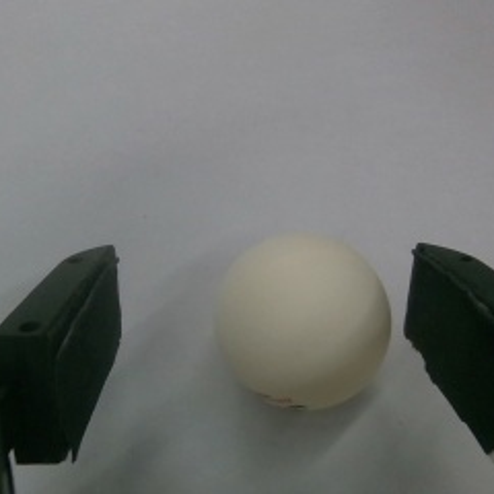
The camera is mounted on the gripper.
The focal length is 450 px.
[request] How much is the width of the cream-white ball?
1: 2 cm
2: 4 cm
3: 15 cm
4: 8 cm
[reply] 2: 4 cm
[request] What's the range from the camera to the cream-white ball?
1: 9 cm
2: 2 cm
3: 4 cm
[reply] 1: 9 cm
